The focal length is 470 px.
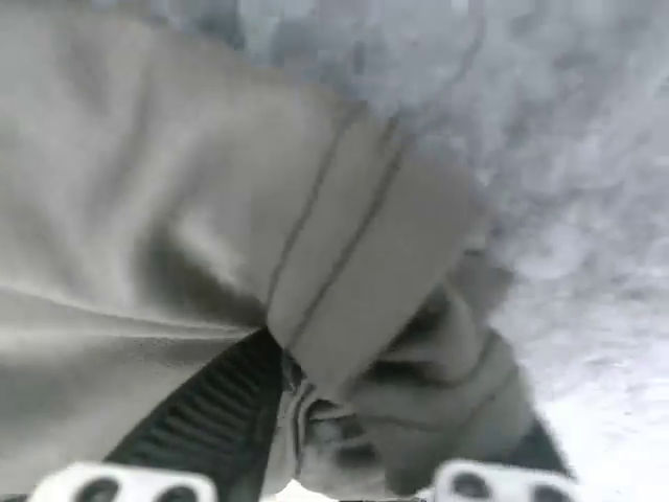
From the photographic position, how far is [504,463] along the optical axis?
3.16 inches

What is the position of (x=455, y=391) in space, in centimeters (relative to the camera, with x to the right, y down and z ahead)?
(2.6, 2.9, 9.7)

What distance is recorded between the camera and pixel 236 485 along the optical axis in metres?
0.08

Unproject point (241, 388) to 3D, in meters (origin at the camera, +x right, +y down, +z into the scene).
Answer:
(-0.018, 0.030, 0.100)

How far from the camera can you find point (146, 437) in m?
0.08

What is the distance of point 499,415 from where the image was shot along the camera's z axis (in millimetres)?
91

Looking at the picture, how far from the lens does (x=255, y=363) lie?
108mm

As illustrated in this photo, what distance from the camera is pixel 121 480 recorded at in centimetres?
7.2

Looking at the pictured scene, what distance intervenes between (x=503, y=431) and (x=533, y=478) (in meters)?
0.01

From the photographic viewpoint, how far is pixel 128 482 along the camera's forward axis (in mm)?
73

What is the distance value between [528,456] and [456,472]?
16mm

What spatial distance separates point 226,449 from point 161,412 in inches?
0.56

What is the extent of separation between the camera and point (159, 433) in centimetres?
8.5

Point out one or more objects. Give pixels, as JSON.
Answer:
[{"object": "olive shirt", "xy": [345, 281]}]
